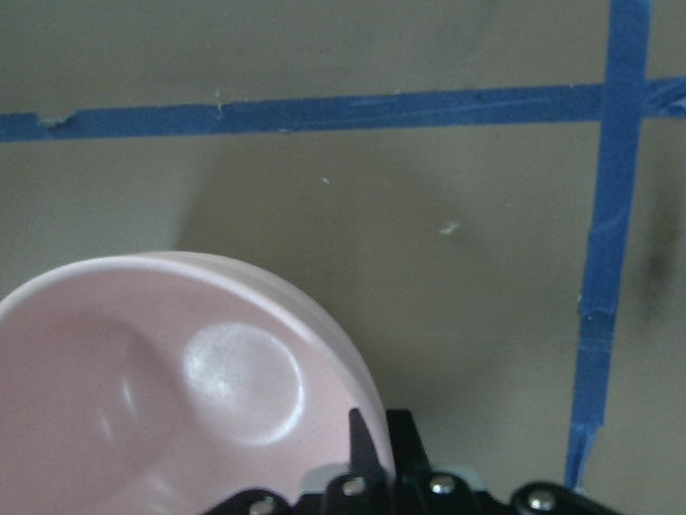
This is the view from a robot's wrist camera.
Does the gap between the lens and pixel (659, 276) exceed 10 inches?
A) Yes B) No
B) No
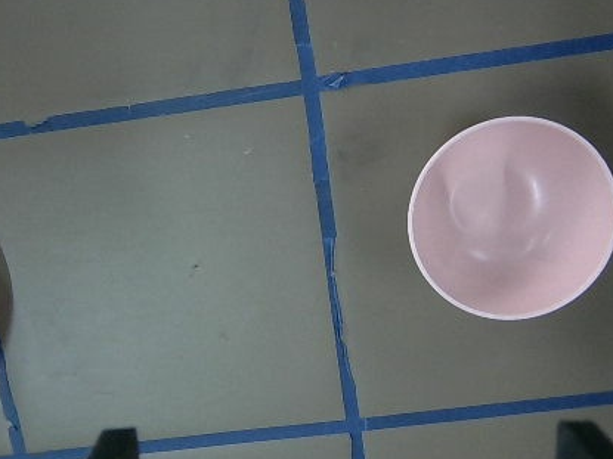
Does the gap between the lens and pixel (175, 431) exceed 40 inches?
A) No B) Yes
A) No
